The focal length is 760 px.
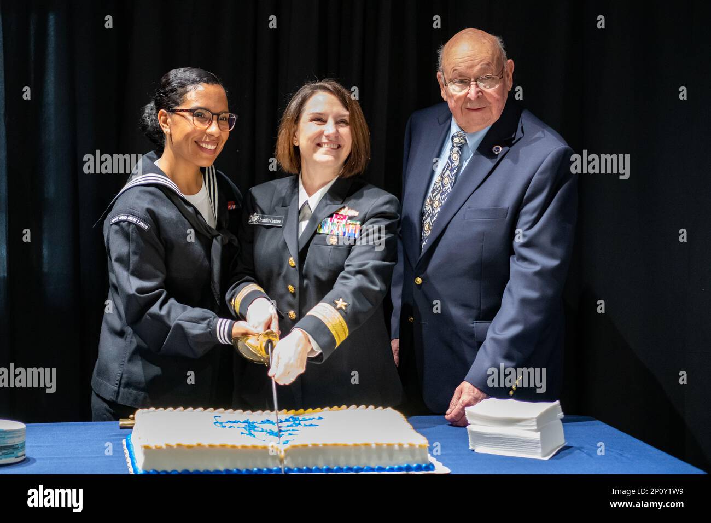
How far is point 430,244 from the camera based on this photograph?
2.88 meters

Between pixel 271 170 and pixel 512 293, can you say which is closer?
pixel 512 293

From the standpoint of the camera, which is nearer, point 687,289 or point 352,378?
point 352,378

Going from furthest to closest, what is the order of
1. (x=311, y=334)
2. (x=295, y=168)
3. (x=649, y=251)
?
(x=649, y=251), (x=295, y=168), (x=311, y=334)

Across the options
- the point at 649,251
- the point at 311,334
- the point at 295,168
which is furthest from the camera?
the point at 649,251

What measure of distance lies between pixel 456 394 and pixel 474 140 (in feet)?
3.31

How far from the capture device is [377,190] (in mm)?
2869

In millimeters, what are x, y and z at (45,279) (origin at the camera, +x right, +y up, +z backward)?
(-1384, -82, -3387)

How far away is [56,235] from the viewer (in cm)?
338

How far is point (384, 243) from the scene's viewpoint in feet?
8.98

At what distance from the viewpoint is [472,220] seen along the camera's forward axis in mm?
2824

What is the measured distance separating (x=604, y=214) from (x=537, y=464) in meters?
1.81

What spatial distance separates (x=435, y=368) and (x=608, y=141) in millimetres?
1390

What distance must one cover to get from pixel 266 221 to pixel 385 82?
0.99 meters

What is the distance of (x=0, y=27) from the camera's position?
3.35m

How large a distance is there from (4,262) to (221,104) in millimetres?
1310

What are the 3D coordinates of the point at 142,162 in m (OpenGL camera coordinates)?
(-0.82, 0.38, -2.90)

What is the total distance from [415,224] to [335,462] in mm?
1267

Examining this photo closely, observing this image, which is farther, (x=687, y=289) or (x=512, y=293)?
(x=687, y=289)

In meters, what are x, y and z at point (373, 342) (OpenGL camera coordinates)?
(0.07, -0.30, -2.86)

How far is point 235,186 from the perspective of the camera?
3295 mm

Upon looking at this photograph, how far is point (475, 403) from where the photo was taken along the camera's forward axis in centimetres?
254

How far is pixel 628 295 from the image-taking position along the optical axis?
11.5ft
